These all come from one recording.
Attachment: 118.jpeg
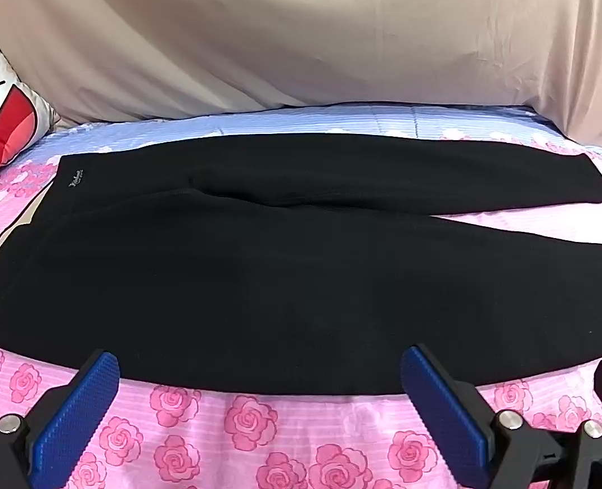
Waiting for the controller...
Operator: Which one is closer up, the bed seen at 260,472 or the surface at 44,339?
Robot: The closer one is the bed seen at 260,472.
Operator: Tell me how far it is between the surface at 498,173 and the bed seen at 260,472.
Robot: Looks like 42.2 cm.
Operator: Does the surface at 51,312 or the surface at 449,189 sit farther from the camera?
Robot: That would be the surface at 449,189.
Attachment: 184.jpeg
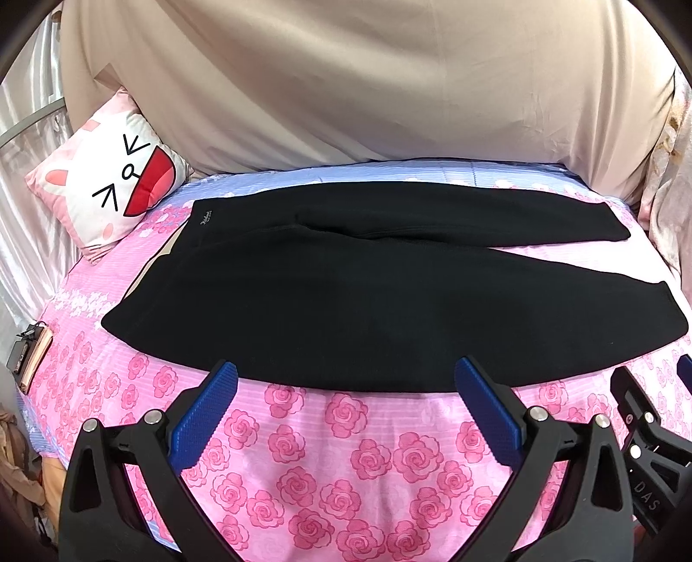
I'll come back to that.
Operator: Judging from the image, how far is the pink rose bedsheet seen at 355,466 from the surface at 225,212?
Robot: My estimate is 42.3 cm.
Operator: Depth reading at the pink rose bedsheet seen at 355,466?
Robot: Roughly 15.9 cm from the viewpoint.
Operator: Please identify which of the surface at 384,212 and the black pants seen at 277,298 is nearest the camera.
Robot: I'd say the black pants seen at 277,298.
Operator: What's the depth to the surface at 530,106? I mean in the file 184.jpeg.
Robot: Depth: 30.8 cm.
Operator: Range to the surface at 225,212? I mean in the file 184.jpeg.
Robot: The depth is 41.9 cm.
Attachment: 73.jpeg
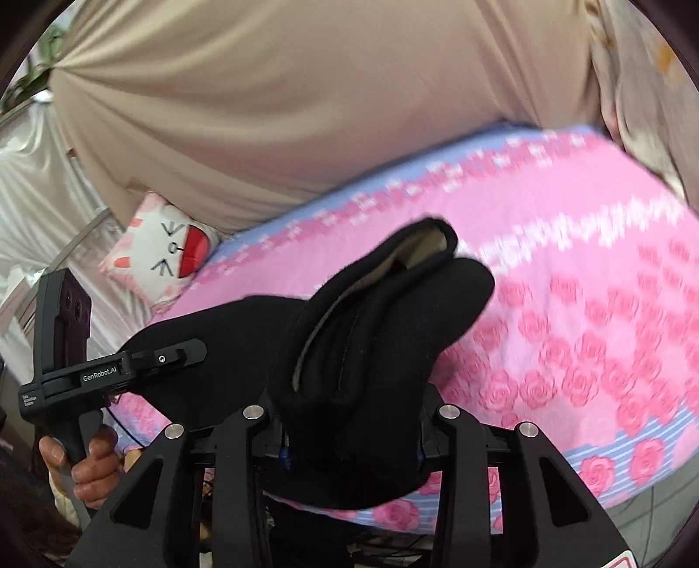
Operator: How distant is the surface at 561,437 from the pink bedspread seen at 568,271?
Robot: About 15.7 cm.
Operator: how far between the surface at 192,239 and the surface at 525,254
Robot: The distance is about 91.7 cm.
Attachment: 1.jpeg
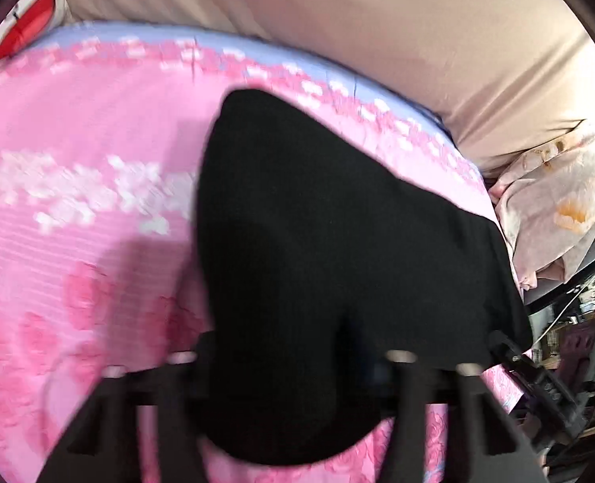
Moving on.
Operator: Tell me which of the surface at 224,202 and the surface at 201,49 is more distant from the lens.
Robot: The surface at 201,49 is more distant.
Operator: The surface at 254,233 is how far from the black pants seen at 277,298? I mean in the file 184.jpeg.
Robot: My estimate is 10.8 cm.
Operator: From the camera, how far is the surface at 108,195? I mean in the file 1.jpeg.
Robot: Around 12.8 cm.
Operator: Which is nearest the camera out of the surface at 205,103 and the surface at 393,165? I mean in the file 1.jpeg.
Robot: The surface at 205,103 is closest.
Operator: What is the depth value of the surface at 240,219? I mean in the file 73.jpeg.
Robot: Close to 77.1 cm.
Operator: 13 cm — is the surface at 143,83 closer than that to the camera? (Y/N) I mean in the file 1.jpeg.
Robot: N
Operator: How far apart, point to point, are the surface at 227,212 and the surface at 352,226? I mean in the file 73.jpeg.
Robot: Close to 48.9 cm.
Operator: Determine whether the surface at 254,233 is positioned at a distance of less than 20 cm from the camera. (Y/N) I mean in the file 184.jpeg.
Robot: N
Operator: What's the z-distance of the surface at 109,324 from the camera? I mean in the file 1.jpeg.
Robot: Depth: 9.8 cm.
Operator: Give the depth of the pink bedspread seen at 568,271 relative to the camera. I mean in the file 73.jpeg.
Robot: Its depth is about 19.9 cm.
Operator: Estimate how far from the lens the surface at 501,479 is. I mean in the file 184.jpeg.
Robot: About 13.0 cm.
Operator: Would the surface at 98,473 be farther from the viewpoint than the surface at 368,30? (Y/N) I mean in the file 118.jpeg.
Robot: N
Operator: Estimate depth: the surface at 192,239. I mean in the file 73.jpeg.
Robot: The surface at 192,239 sits about 78.5 cm away.
